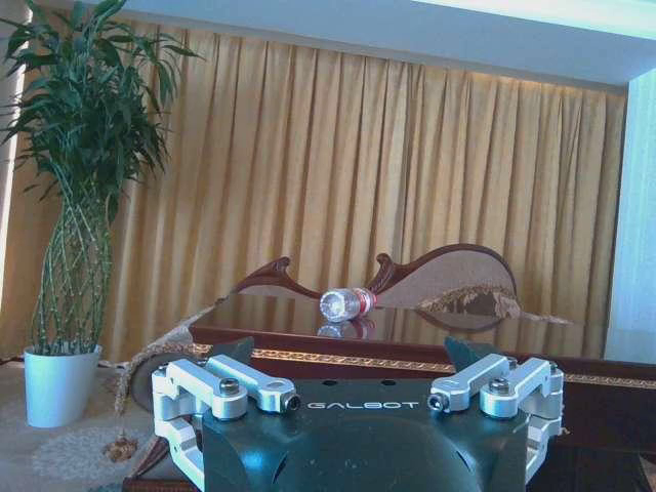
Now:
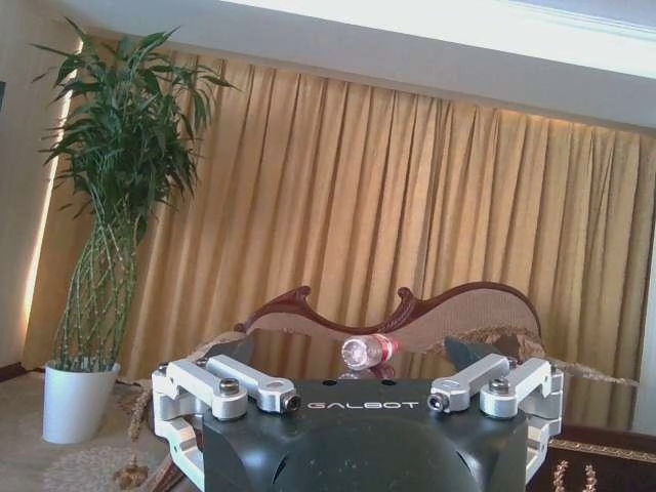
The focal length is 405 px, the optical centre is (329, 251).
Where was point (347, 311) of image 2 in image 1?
[328, 279]
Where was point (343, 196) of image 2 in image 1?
[318, 166]
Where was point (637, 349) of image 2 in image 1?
[605, 301]
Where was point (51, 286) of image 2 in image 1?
[23, 273]
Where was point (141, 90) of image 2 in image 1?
[101, 63]
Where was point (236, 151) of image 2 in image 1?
[206, 124]
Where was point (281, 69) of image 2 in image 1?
[247, 37]
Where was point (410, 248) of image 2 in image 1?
[387, 215]
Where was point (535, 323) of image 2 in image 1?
[510, 281]
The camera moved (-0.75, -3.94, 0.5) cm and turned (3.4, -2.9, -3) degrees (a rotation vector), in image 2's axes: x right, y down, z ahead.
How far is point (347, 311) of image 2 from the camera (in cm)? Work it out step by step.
Same point in image 1: (328, 279)
Lens distortion: small
With the camera's turn undone = (328, 279) rotated by (-3.4, 2.9, 3) degrees = (346, 304)
Shift in y = 304 - 311 = -7 px, too small to triangulate
Depth by eye ≈ 277.7 cm
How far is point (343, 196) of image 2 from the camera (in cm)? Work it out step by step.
Same point in image 1: (318, 166)
Lens distortion: small
With the camera's turn undone = (318, 166) rotated by (-3.4, 2.9, 3) degrees = (342, 191)
Shift in y = 191 - 196 = -5 px, too small to triangulate
Depth by eye ≈ 280.9 cm
